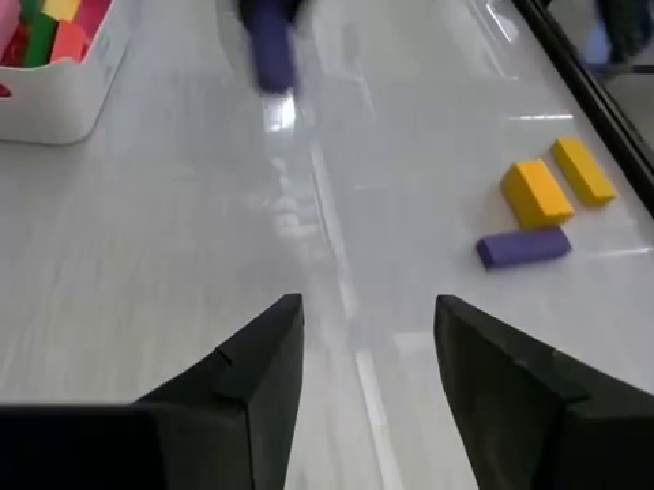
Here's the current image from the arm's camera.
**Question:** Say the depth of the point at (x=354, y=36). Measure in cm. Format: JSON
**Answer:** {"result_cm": 53.9}

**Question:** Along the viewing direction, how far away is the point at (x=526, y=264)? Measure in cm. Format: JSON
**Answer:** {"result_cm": 38.0}

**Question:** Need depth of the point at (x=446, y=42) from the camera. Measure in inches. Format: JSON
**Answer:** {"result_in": 21.9}

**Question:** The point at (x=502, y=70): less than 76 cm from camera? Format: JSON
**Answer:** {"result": true}

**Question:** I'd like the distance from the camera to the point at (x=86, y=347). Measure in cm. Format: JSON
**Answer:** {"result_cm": 29.3}

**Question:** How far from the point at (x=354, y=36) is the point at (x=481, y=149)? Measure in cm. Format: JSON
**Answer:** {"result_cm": 21.5}

